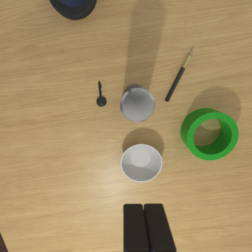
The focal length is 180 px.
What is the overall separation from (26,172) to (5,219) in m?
0.161

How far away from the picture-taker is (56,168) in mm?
450

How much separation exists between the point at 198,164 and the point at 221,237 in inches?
9.11

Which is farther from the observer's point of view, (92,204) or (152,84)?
(92,204)

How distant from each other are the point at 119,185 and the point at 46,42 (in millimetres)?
359

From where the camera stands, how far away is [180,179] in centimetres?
45.3

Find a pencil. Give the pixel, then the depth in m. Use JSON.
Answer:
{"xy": [179, 76], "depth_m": 0.380}

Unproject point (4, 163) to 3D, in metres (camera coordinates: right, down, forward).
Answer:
(-0.297, 0.092, 0.448)

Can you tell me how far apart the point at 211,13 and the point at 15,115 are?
0.462 meters

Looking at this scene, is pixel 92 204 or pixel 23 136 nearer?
pixel 23 136

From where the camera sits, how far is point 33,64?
38.6cm

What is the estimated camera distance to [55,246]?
51.5 cm

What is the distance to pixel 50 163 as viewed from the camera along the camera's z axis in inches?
17.58

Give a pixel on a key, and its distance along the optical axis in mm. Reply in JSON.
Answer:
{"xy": [101, 98], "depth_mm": 400}

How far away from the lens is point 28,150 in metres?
0.438

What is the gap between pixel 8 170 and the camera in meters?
0.453

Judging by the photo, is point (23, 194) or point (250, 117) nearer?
point (250, 117)

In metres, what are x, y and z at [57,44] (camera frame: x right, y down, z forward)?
(-0.139, -0.166, 0.375)

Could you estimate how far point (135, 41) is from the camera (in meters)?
0.372

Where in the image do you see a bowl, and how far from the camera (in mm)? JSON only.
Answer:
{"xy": [141, 162], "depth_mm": 438}

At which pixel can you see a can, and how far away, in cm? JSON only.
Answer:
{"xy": [137, 103], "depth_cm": 27.0}
